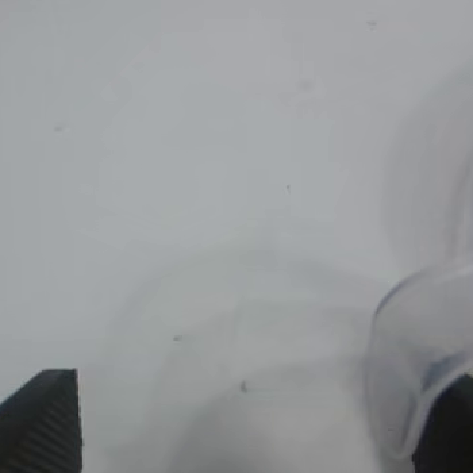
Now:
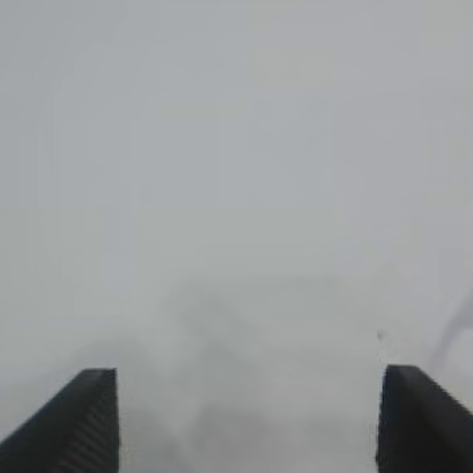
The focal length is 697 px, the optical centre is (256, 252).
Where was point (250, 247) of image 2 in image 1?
[97, 317]
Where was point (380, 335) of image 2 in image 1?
[265, 379]
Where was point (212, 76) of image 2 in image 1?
[20, 130]
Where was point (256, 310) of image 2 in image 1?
[117, 390]
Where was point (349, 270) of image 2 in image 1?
[216, 313]
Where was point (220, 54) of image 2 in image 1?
[25, 105]
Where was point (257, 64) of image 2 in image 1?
[69, 106]
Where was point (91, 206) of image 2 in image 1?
out of view
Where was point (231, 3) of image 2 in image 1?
[27, 46]
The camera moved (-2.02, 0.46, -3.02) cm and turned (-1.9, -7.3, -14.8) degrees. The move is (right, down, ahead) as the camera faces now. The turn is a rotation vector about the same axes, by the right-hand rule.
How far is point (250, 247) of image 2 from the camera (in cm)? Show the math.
In image 1: (97, 317)
Lens distortion: small
Corrected for the turn = (97, 317) rotated by (1.9, 7.3, 14.8) degrees = (179, 262)
Shift in x = 179 - 250 = -71 px
Pixels from centre = 179 - 256 = -77 px
Depth = (focal length · move right - pixels from centre · move ahead) / shift = (697 · (-2.02) - (-77) · (-3.02)) / (-71) = (-1407.94 - 232.54) / (-71) = -1640.48 / (-71) = 23.1 cm
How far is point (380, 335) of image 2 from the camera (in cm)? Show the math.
In image 1: (265, 379)
Lens distortion: small
Corrected for the turn = (265, 379) rotated by (1.9, 7.3, 14.8) degrees = (323, 366)
Shift in x = 323 - 380 = -57 px
Pixels from centre = 323 - 256 = 67 px
Depth = (focal length · move right - pixels from centre · move ahead) / shift = (697 · (-2.02) - 67 · (-3.02)) / (-57) = (-1407.94 - (-202.34)) / (-57) = -1205.6 / (-57) = 21.2 cm
